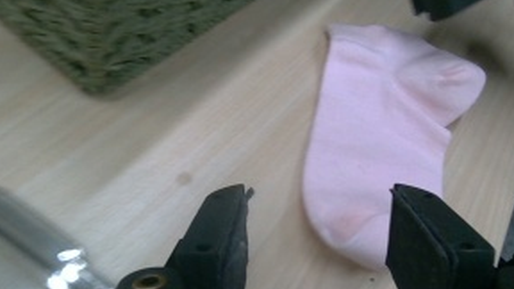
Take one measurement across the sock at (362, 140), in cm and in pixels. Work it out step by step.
True size ≈ 7.6 cm
Edges: (314, 121), (442, 172)
Size in pixels = √((442 - 314)² + (172 - 121)²) = 138 px
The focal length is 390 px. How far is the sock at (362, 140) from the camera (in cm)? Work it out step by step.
Depth = focal length × true size / size in pixels = 390 × 7.6 / 138 = 21.5 cm
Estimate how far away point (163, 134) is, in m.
0.165
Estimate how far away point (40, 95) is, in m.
0.152
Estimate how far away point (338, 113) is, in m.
0.209
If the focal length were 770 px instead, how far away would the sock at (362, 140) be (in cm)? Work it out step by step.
Depth = focal length × true size / size in pixels = 770 × 7.6 / 138 = 42.4 cm
